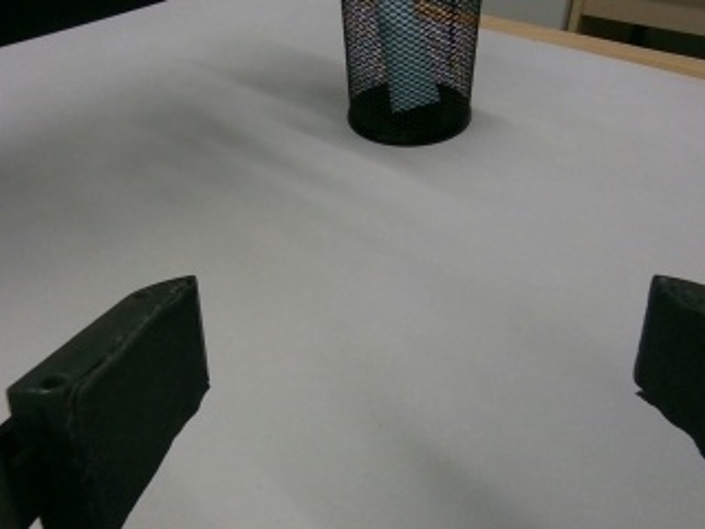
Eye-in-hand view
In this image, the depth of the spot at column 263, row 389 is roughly 7.1 inches.
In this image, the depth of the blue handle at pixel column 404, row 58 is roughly 10.3 inches.
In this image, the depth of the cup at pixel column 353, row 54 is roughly 10.9 inches.
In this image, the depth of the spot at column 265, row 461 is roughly 6.3 inches.
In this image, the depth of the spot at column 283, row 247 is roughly 9.3 inches.
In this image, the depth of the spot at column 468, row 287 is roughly 8.2 inches.
